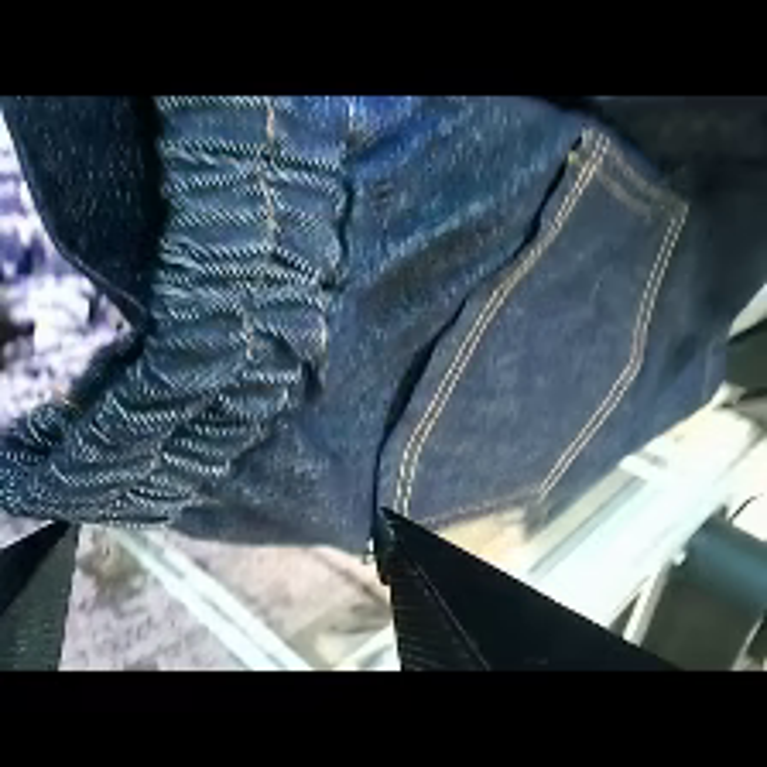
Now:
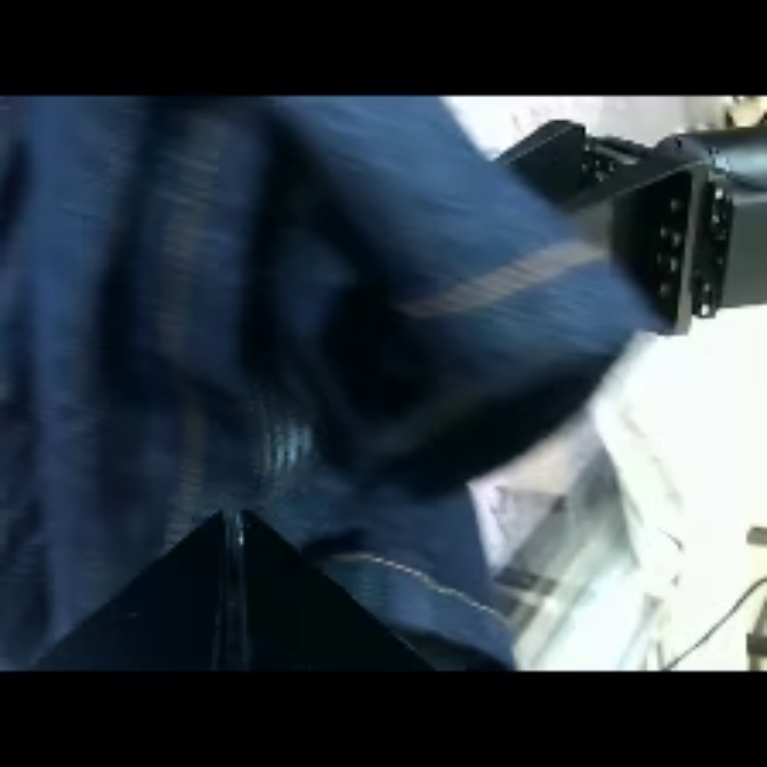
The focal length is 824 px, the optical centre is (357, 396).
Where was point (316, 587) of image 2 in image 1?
on the gripper
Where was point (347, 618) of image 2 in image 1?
on the gripper
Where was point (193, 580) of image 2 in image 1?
on the gripper
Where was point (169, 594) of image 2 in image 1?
on the gripper
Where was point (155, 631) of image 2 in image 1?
on the gripper
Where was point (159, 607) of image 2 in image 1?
on the gripper
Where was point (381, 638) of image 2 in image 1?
on the gripper
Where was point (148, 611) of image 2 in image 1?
on the gripper
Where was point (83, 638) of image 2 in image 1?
on the gripper
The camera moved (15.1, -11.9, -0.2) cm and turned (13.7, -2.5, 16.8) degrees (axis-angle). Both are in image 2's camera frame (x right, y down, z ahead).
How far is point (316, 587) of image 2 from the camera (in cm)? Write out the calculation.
Match in image 1: it moves with the camera, so can't triangulate
Estimated depth ≈ 12.4 cm
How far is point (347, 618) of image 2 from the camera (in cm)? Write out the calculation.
Match in image 1: it moves with the camera, so can't triangulate
Estimated depth ≈ 11.4 cm
